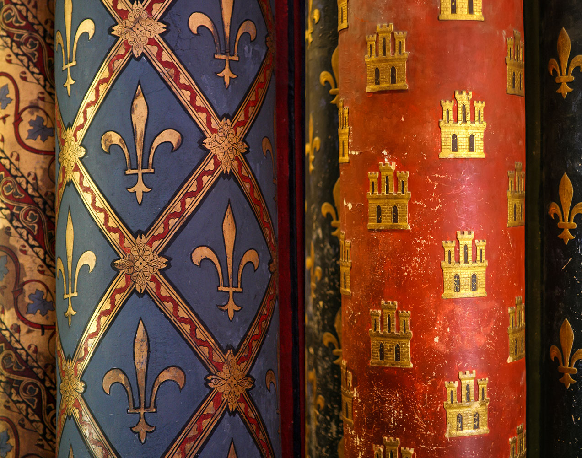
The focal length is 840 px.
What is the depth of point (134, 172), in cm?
119.3
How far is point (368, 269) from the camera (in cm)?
104.1
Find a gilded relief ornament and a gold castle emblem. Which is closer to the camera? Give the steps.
Gilded relief ornament: pixel (141, 380), depth ~ 118.1 cm
Gold castle emblem: pixel (389, 337), depth ~ 102.5 cm
Depths: 102.5 < 118.1
Closer: gold castle emblem
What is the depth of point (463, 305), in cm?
101.2
